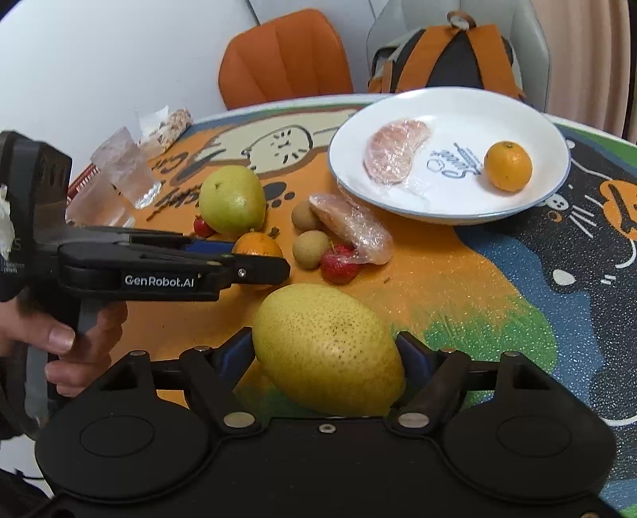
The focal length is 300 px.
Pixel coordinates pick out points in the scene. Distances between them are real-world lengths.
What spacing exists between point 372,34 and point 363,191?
2.157 feet

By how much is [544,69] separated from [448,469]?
0.663m

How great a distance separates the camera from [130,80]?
62.6 cm

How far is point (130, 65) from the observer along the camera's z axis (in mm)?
603

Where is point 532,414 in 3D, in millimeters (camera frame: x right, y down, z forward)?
(47, 35, 50)

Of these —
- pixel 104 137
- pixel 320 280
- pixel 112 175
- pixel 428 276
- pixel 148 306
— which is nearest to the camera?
pixel 428 276

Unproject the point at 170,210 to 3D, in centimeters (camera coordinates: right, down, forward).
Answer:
(-21.4, -7.2, 36.0)

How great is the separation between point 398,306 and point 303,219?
0.099 meters

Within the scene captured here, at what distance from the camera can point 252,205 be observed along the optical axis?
0.777 feet

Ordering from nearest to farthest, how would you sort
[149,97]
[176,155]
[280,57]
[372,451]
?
[372,451]
[176,155]
[149,97]
[280,57]

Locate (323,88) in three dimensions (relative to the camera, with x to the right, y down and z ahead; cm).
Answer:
(-1.2, -59.3, 88.9)

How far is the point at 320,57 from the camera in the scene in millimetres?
803

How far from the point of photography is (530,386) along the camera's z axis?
0.224 feet

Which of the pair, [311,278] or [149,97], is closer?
[311,278]

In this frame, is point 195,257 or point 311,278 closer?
point 195,257

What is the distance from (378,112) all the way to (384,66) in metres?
0.411

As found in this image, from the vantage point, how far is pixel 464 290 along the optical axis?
0.169 metres

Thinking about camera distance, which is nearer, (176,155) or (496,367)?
(496,367)

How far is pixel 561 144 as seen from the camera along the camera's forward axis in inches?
6.43

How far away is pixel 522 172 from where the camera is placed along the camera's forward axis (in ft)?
0.564

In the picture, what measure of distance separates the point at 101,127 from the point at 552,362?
102.4 cm

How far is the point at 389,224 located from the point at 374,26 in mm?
674

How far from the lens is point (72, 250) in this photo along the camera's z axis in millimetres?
97
